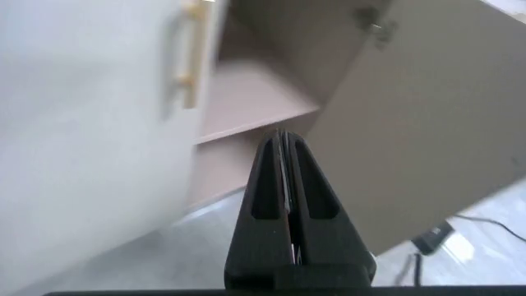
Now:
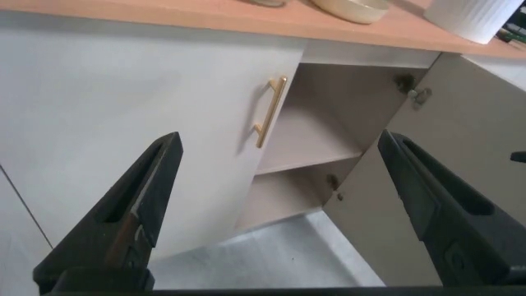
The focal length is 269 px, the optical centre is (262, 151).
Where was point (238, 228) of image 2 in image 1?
[192, 204]
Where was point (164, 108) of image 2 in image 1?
[1, 54]
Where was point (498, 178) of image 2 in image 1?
[469, 120]
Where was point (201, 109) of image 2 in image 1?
[79, 55]
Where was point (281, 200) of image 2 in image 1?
[239, 166]
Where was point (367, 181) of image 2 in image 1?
[330, 136]
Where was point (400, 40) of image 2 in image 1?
out of view
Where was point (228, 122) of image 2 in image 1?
[135, 74]
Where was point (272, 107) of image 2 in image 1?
[196, 47]
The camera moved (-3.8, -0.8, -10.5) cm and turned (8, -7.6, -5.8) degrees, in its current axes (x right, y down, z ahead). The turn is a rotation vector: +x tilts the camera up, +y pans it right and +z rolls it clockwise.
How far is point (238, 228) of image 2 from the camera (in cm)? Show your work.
In image 1: (192, 204)
Lens distortion: small
Corrected for the turn = (192, 204) rotated by (-8, 7.6, 5.8) degrees = (220, 237)
Disparity in x = 220 − 238 = -18 px
Pixels from centre = 220 − 262 = -42 px
Depth = (focal length × move right − pixels from centre × move ahead) / disparity = (269 × (-3.8) − (-42) × (-10.5)) / (-18) = (-1022.2 − 441) / (-18) = -1463.2 / (-18) = 81.3 cm
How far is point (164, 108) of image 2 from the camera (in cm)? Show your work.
In image 1: (1, 54)
Lens distortion: small
Corrected for the turn = (1, 54) rotated by (-8, 7.6, 5.8) degrees = (79, 82)
Disparity in x = 79 − 164 = -85 px
Pixels from centre = 79 − 262 = -183 px
Depth = (focal length × move right − pixels from centre × move ahead) / disparity = (269 × (-3.8) − (-183) × (-10.5)) / (-85) = (-1022.2 − 1921.5) / (-85) = -2943.7 / (-85) = 34.6 cm
